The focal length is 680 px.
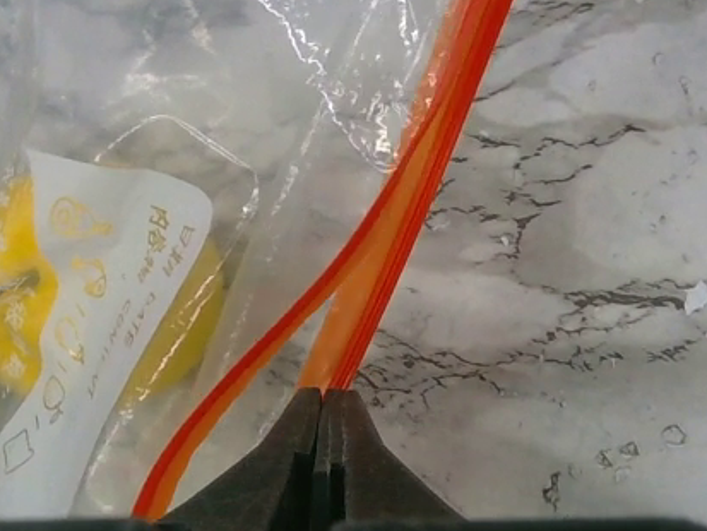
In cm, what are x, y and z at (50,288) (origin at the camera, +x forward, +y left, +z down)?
(20.1, 9.1, 0.7)

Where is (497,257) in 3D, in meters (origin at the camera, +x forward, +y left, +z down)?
(0.206, -0.044, -0.002)

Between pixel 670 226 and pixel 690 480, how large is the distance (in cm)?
6.8

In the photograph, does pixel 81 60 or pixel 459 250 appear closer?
pixel 459 250

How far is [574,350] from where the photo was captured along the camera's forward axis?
0.19m

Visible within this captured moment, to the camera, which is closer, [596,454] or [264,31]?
[596,454]

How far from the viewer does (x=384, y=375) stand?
0.21m

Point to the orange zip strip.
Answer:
(421,160)

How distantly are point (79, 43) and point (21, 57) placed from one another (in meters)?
0.04

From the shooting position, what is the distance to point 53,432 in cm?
18.7

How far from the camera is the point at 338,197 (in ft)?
0.77

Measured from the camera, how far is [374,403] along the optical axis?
0.706 ft

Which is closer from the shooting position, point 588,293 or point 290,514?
point 290,514

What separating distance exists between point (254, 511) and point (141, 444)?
0.19m

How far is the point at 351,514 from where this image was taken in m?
0.08

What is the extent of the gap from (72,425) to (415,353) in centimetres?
10.4

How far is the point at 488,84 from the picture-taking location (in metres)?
0.22

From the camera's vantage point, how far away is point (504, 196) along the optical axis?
0.683ft
